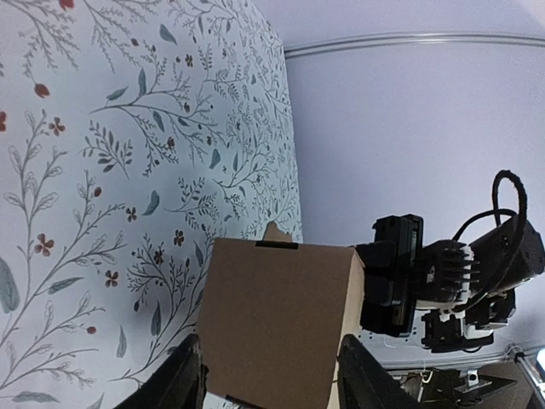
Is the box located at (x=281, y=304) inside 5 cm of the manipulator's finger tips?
no
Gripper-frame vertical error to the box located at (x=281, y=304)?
down by 3.2 cm
